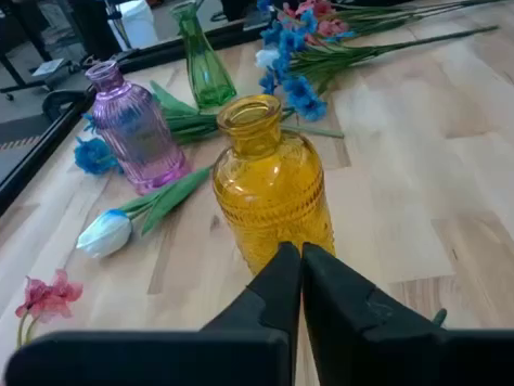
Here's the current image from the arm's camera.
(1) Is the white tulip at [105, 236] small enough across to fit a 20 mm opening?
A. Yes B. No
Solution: B. No
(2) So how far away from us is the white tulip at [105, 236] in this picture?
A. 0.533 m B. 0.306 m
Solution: B. 0.306 m
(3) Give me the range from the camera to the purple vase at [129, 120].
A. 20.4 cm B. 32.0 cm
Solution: B. 32.0 cm
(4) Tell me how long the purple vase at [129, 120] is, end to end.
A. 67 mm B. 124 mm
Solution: B. 124 mm
